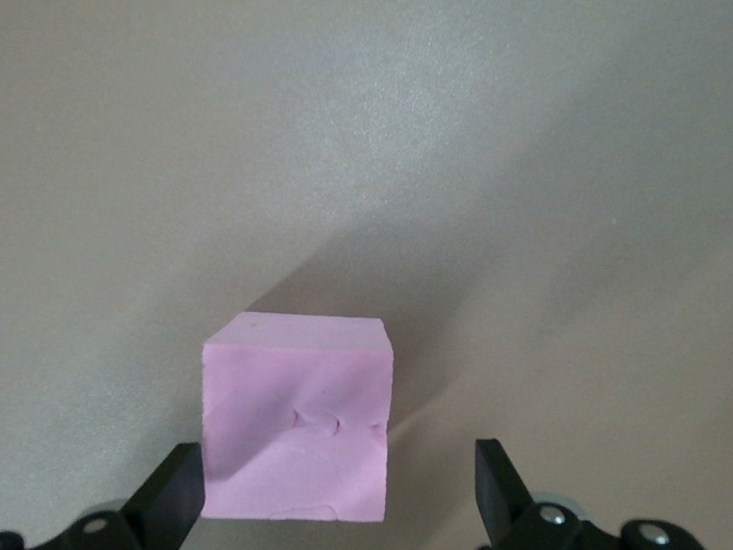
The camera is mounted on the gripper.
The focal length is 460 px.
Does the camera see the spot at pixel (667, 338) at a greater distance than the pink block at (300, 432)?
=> Yes.
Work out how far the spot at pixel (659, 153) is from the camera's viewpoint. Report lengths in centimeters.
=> Somewhere near 20.3 cm.
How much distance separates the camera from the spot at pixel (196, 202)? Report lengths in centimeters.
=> 19.6 cm, roughly.
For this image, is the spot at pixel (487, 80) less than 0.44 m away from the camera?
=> Yes.
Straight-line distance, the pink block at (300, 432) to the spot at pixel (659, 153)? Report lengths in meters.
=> Somewhere around 0.192 m.
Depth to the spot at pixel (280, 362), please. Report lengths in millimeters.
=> It's roughly 149 mm from the lens.
